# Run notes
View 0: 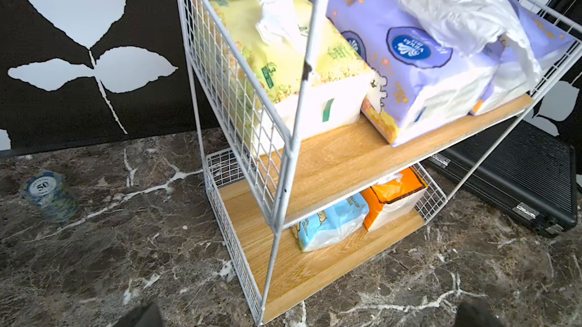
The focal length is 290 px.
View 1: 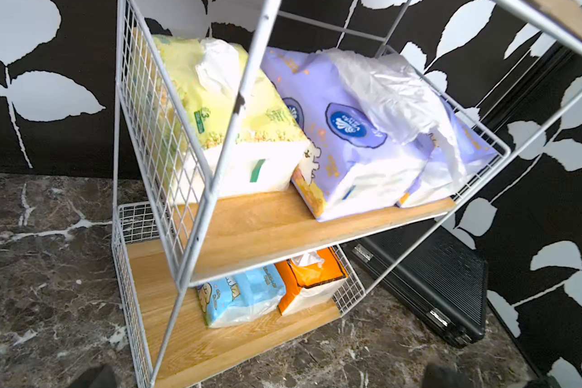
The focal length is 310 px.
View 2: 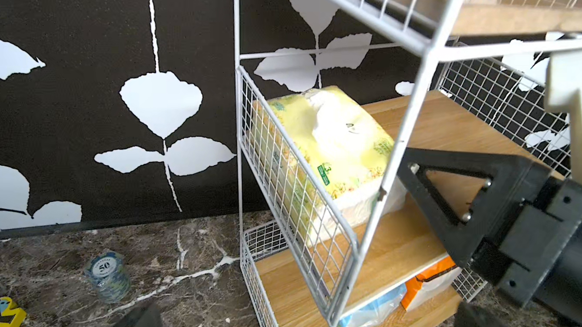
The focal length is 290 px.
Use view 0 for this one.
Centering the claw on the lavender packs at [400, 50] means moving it 2 in to the right and 2 in up.
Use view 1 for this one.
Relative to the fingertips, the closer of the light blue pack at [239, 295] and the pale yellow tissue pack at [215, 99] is the pale yellow tissue pack.
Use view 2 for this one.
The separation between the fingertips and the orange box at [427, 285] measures 14 in.
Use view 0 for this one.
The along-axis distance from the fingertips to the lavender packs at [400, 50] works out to 6 in.
